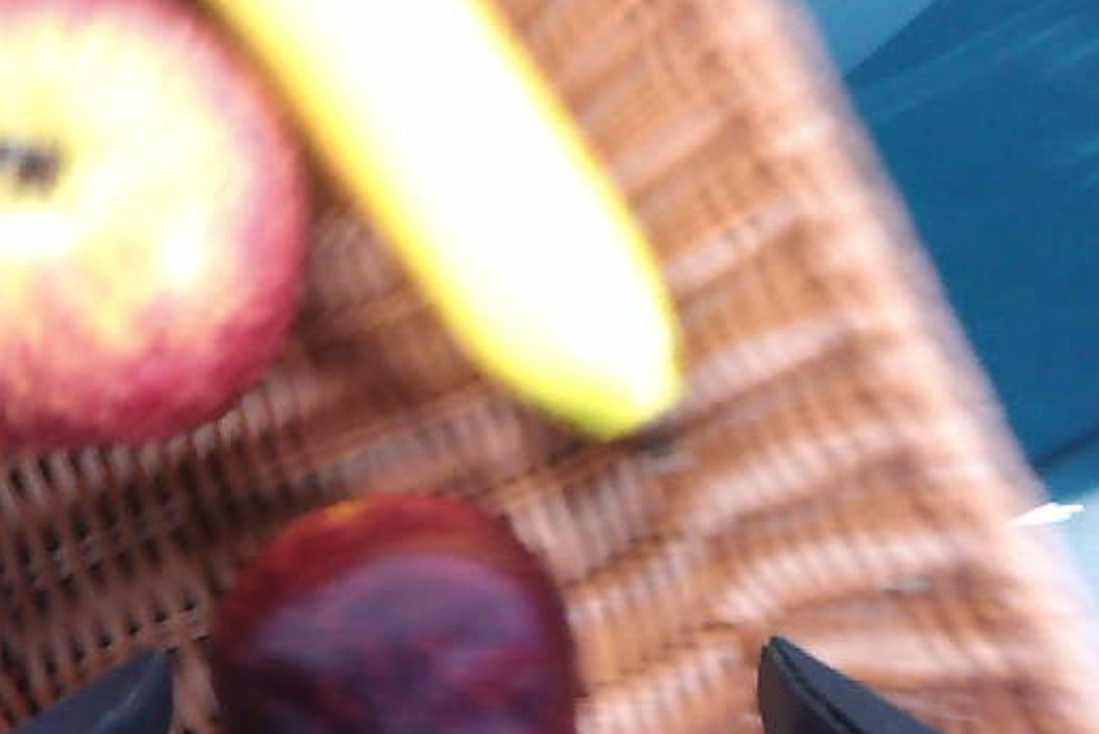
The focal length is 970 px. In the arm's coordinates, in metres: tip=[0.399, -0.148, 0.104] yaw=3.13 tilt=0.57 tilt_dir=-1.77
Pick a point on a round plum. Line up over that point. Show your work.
Round plum: at (394, 698)
Spot straight below the gripper: (472, 670)
Gap right in the image ≈ -0.010 m
Gap up in the image ≈ -0.004 m
Image right, in the arm's axes = (cos(yaw), sin(yaw)) = (cos(3.13), sin(3.13)) = (-1.000, 0.012)
Image up, in the arm's axes = (-sin(yaw), cos(yaw)) = (-0.012, -1.000)
Move = gap right × image right + gap up × image up = -0.010 × (-1.000, 0.012) + (-0.004) × (-0.012, -1.000) = (0.010, 0.004) m
New position = tip + move = (0.399, -0.148) + (0.010, 0.004) = (0.409, -0.144) m
Distance to move = √(0.010² + 0.004²) = 0.011 m
Already lined up (within 0.02 m)? 0.011 < 0.02, so yes
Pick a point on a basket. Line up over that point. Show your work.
Basket: at (796, 461)
Spot straight below the gripper: (472, 670)
Gap right in the image ≈ 0.062 m
Gap up in the image ≈ 0.034 m
Image right, in the arm's axes = (cos(yaw), sin(yaw)) = (cos(3.13), sin(3.13)) = (-1.000, 0.012)
Image up, in the arm's axes = (-sin(yaw), cos(yaw)) = (-0.012, -1.000)
Move = gap right × image right + gap up × image up = 0.062 × (-1.000, 0.012) + 0.034 × (-0.012, -1.000) = (-0.062, -0.033) m
New position = tip + move = (0.399, -0.148) + (-0.062, -0.033) = (0.337, -0.181) m
Distance to move = √((-0.062)² + (-0.033)²) = 0.070 m
Already lined up (within 0.02 m)? 0.070 ≥ 0.02, so no
